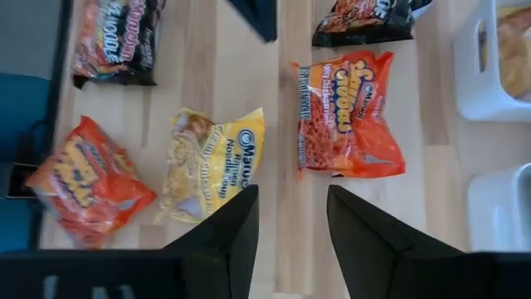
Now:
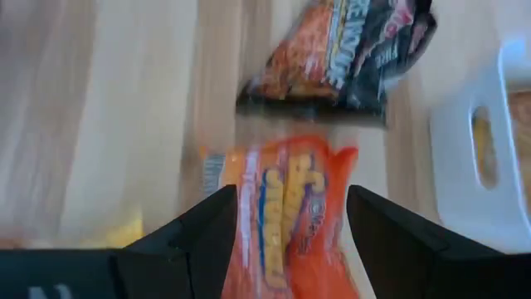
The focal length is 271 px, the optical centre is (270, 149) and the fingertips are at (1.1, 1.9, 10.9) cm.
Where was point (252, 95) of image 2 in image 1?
[323, 32]
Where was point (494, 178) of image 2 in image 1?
[485, 64]
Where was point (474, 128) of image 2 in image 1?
[481, 44]
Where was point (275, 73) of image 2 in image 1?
[339, 14]
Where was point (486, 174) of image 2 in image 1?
[482, 63]
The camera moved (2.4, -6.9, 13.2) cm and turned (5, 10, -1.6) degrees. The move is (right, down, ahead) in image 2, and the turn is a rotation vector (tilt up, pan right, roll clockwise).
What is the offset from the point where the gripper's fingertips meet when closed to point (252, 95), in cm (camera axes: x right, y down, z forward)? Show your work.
Same point in image 1: (323, 32)
Lens distortion: small, but the parallax is too slight for a reliable depth
Depth by eye ≈ 23.2 cm
Right of the camera = (x − centre x) × depth / focal length = (252 − 270) × 23.2 / 271 = -1.5 cm
Down from the camera = (y − centre y) × depth / focal length = (95 − 149) × 23.2 / 271 = -4.6 cm
Offset = (right, down, depth) − fingertips = (-1.5, -4.6, 23.2) − (1.1, 1.9, 10.9) = (-2.6, -6.5, 12.3) cm
If I closed now, would that point be between the fingertips? no
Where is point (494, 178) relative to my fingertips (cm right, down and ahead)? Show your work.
Same point in image 1: (485, 64)
Lens distortion: small
Without the rotation = (485, 64) rotated by (-5, -10, 1.6) degrees = (415, 102)
Disparity in x = 415 − 494 = -79 px
Pixels from centre = 415 − 270 = 145 px
Depth = (focal length × move right − pixels from centre × move ahead) / disparity = (271 × 2.4 − 145 × 13.2) / (-79) = (650.4 − 1914) / (-79) = -1263.6 / (-79) = 16.0 cm
Right of the camera ≈ 13.4 cm
Down from the camera ≈ 1.7 cm
Offset = (right, down, depth) − fingertips = (13.4, 1.7, 16.0) − (1.1, 1.9, 10.9) = (12.3, -0.2, 5.1) cm
If I closed now, would that point be between the fingertips? no
